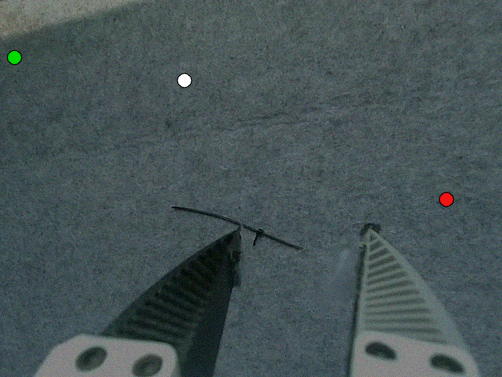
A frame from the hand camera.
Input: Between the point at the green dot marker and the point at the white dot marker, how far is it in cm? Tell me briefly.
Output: 16.5 cm or so.
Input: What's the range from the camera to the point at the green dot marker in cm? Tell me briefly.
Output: About 30.8 cm from the camera.
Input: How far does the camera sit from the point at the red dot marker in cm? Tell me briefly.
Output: About 23.1 cm.
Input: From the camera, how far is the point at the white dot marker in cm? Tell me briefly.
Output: 26.8 cm.
